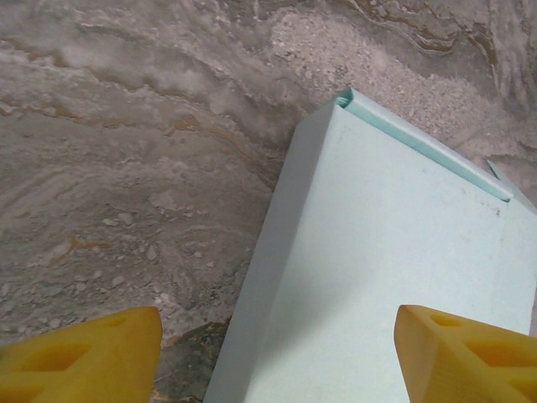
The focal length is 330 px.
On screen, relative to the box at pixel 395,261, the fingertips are lower.
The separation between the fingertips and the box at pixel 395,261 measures 5.7 centimeters.
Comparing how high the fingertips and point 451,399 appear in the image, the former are higher.
